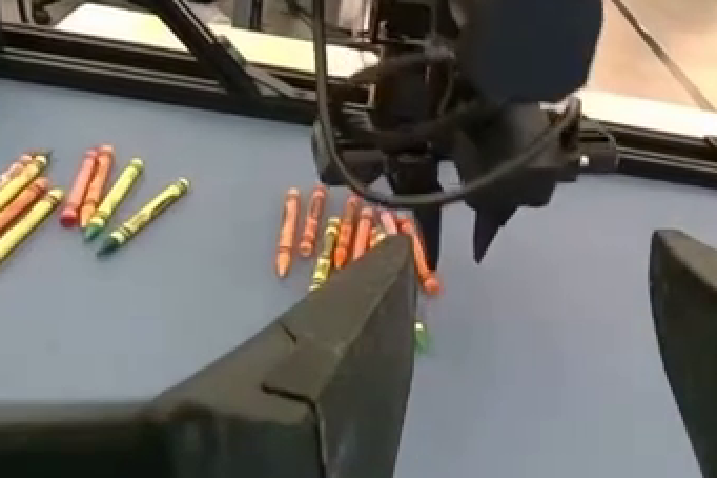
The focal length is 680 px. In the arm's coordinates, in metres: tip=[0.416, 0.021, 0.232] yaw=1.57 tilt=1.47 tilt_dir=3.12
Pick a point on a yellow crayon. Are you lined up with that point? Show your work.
Yellow crayon: at (331, 226)
Going straight down, the gripper lands: below the image
Error right in the image ≈ -0.057 m
Error up in the image ≈ 0.316 m
Image right, in the arm's axes = (cos(yaw), sin(yaw)) = (cos(1.57), sin(1.57)) = (0.001, 1.000)
Image up, in the arm's axes = (-sin(yaw), cos(yaw)) = (-1.000, 0.001)
Move = error right * image right + error up * image up = -0.057 * (0.001, 1.000) + 0.316 * (-1.000, 0.001) = (-0.316, -0.057) m
Goal = tip + move = (0.416, 0.021) + (-0.316, -0.057) = (0.100, -0.036) m
Distance to move = sqrt((-0.316)^2 + (-0.057)^2) = 0.321 m
Lined up (within 0.02 m)? 0.321 >= 0.02, so no
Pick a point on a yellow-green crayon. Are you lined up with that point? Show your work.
Yellow-green crayon: at (47, 205)
Going straight down, the gripper lands: below the image
Error right in the image ≈ -0.235 m
Error up in the image ≈ 0.282 m
Image right, in the arm's axes = (cos(yaw), sin(yaw)) = (cos(1.57), sin(1.57)) = (0.001, 1.000)
Image up, in the arm's axes = (-sin(yaw), cos(yaw)) = (-1.000, 0.001)
Move = error right * image right + error up * image up = -0.235 * (0.001, 1.000) + 0.282 * (-1.000, 0.001) = (-0.282, -0.235) m
Goal = tip + move = (0.416, 0.021) + (-0.282, -0.235) = (0.134, -0.214) m
Distance to move = sqrt((-0.282)^2 + (-0.235)^2) = 0.367 m
Lined up (within 0.02 m)? 0.367 >= 0.02, so no
